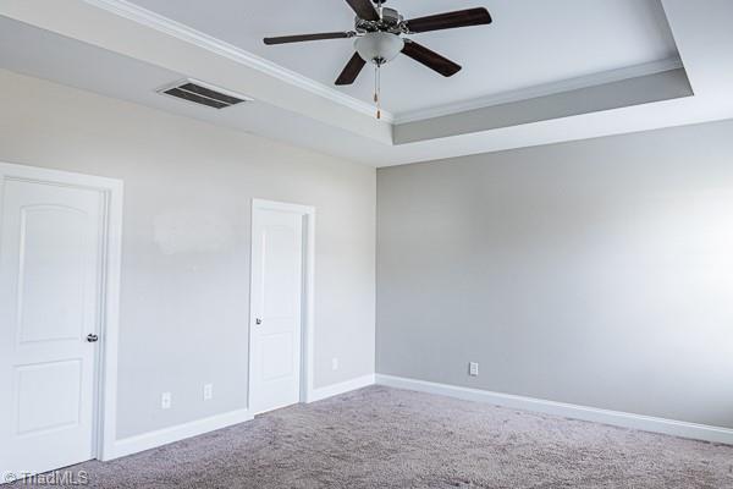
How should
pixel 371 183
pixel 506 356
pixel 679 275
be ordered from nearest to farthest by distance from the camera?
pixel 679 275, pixel 506 356, pixel 371 183

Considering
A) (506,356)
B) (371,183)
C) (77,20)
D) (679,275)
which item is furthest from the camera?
(371,183)

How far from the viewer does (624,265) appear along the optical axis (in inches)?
184

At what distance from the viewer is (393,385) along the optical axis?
238 inches

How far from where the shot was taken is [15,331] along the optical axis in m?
3.31

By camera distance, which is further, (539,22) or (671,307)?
(671,307)

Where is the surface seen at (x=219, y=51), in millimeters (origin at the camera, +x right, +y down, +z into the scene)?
(-1003, -1310, 3584)

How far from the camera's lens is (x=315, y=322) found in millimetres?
5473

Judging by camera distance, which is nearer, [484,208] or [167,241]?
[167,241]

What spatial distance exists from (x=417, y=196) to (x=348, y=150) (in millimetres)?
1050

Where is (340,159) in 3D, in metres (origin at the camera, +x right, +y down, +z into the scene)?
(-0.29, -0.94, 5.84)

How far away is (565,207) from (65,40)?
4.18 meters

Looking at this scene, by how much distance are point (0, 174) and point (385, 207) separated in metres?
3.94

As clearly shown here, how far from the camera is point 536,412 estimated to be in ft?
16.4

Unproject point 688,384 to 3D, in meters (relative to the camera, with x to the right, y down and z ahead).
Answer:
(2.66, 1.15, 4.34)

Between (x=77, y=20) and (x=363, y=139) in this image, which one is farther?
(x=363, y=139)

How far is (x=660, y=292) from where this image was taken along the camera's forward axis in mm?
4512

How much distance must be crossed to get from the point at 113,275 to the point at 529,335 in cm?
374

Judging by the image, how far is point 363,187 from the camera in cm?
619

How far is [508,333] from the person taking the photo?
208 inches

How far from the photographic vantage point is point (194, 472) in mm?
3506

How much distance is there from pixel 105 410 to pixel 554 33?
3.93m

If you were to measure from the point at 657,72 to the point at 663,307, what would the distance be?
1.95 m
